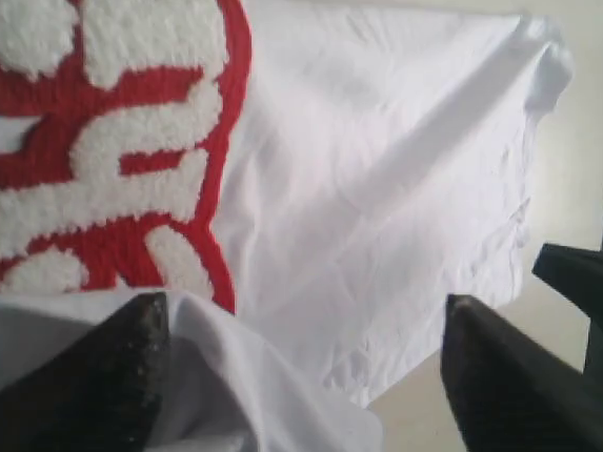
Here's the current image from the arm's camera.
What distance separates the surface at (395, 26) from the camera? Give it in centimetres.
28.5 cm
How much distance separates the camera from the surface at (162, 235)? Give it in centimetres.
16.9 cm
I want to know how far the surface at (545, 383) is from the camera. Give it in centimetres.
8.2 cm
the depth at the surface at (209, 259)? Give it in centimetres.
18.6 cm
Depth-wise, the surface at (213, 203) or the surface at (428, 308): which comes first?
the surface at (213, 203)
